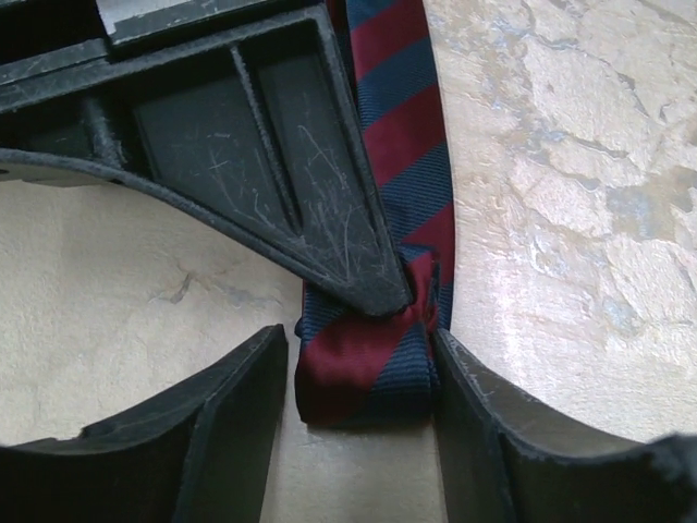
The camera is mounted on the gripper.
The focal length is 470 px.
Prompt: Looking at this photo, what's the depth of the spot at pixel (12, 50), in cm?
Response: about 11.8 centimetres

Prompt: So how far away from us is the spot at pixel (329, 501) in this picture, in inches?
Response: about 5.4 inches

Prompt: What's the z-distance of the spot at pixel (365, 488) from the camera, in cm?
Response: about 13.7 centimetres

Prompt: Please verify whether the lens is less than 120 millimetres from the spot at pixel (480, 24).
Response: no

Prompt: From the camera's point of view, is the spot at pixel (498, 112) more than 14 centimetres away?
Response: yes

